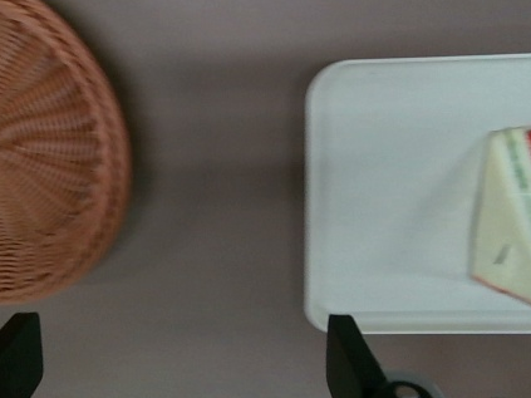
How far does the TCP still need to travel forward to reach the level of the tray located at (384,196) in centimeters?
26.7
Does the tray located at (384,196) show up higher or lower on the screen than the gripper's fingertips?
higher
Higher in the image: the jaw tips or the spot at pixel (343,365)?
the jaw tips
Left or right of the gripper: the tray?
right
